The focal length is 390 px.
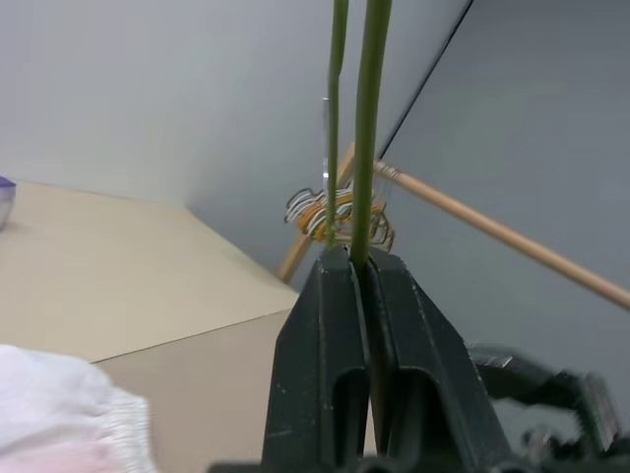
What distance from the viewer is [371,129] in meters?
0.074

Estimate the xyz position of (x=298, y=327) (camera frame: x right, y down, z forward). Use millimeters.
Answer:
(-3, 16, 68)

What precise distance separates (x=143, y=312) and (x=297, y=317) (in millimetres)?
417

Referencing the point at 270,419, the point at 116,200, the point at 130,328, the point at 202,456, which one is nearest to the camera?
the point at 270,419

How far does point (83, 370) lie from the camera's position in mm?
276

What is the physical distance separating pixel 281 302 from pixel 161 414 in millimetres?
394

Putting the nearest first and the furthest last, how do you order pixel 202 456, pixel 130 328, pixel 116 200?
pixel 202 456 → pixel 130 328 → pixel 116 200

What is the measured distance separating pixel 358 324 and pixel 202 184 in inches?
33.30

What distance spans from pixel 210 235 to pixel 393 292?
2.608ft

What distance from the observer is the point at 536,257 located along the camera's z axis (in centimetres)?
69.3

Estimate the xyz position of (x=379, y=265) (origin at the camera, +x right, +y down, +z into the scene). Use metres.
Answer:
(0.013, 0.006, 0.079)

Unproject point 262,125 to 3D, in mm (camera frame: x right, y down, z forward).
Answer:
(-126, -257, 910)

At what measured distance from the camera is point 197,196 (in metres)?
0.866

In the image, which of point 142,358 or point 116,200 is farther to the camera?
point 116,200

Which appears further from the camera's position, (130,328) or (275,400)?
(130,328)

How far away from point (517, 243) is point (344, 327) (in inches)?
29.01

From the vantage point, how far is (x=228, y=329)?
50.3cm

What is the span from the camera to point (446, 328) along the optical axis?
0.066 meters

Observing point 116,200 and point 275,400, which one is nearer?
point 275,400

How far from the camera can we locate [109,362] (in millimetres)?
331

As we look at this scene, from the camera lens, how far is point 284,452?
0.054m

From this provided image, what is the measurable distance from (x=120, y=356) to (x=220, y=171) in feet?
1.946

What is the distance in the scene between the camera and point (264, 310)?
0.616 metres
